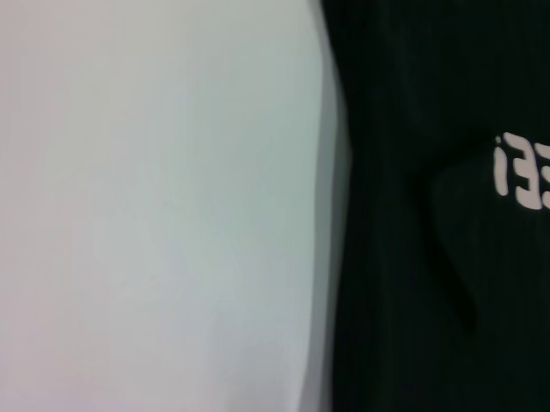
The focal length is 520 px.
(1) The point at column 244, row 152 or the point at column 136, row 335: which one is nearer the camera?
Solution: the point at column 136, row 335
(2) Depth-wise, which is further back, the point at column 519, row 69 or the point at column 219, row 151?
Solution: the point at column 519, row 69
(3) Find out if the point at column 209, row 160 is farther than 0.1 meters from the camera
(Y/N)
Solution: Y
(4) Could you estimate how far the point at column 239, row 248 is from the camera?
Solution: 0.212 meters
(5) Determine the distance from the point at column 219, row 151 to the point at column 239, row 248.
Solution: 0.042 meters
